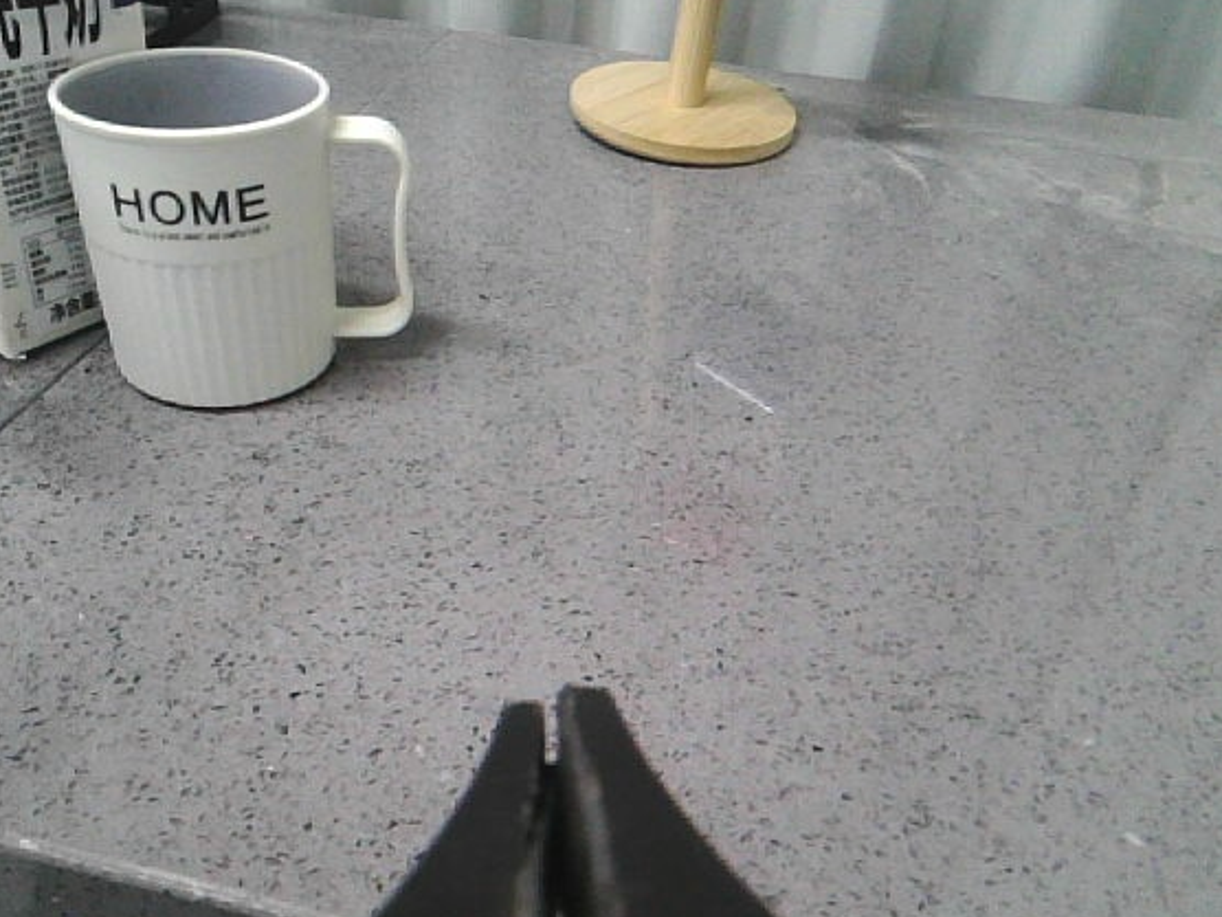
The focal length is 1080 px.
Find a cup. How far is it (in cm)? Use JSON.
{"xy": [196, 148], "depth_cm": 30.6}
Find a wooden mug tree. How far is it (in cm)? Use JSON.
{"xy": [680, 111], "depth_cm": 59.6}
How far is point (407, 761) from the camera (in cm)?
25.6
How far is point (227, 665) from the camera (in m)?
0.276
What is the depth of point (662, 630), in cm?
29.6
